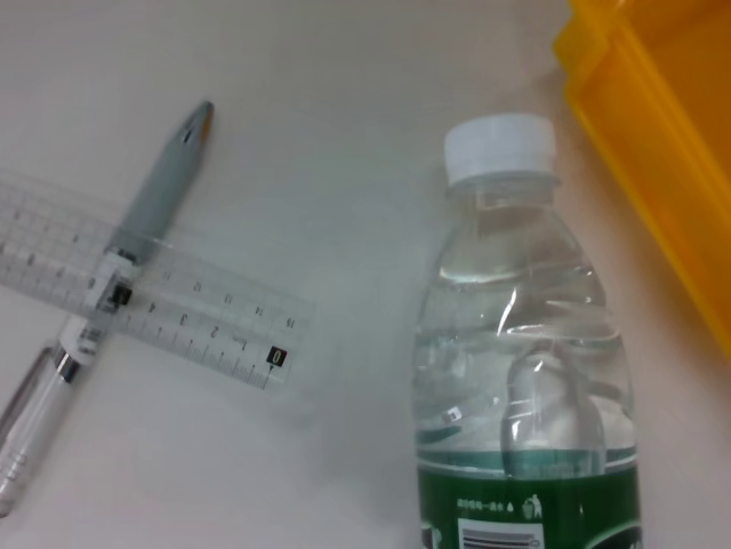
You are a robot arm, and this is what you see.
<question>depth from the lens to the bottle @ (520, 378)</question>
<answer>The camera sees the bottle @ (520, 378) at a depth of 0.181 m.</answer>
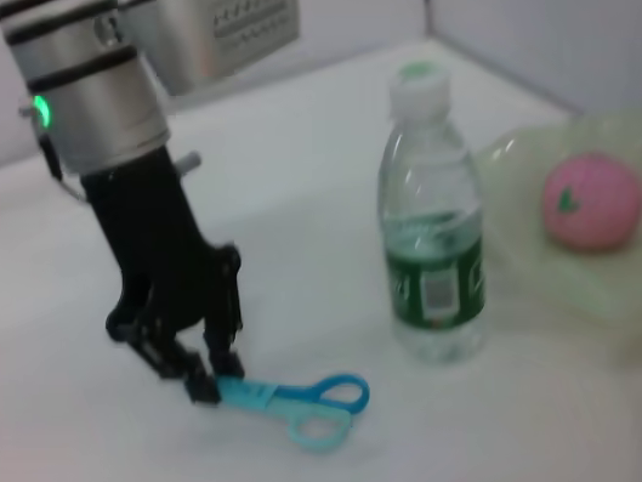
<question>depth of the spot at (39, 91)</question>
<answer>The camera sees the spot at (39, 91) at a depth of 0.342 m.</answer>
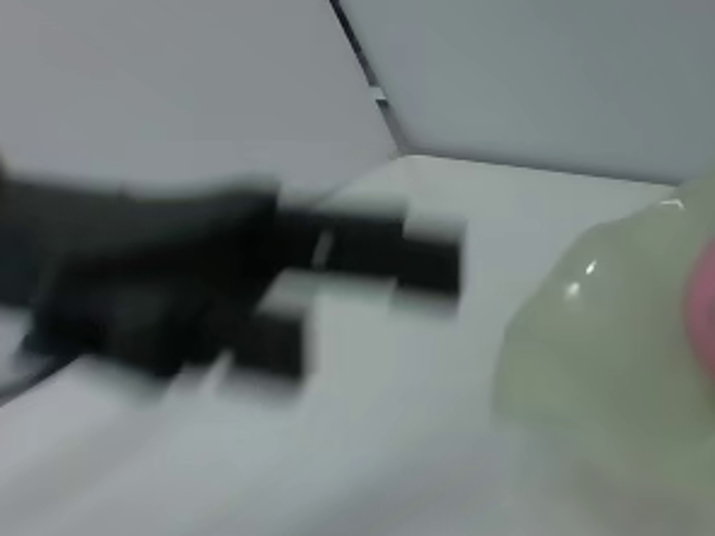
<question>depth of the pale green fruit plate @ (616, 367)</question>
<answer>The camera sees the pale green fruit plate @ (616, 367) at a depth of 0.535 m.</answer>
